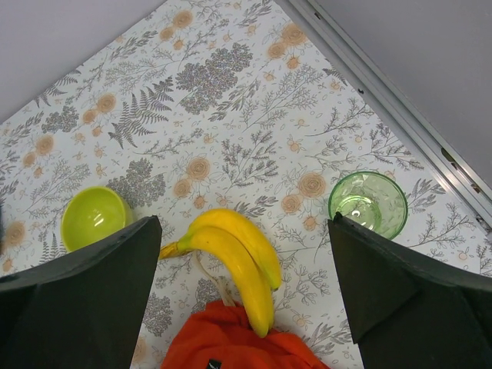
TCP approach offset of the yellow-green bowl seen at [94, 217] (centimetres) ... 19
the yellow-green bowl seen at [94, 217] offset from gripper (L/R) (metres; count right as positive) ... -0.24
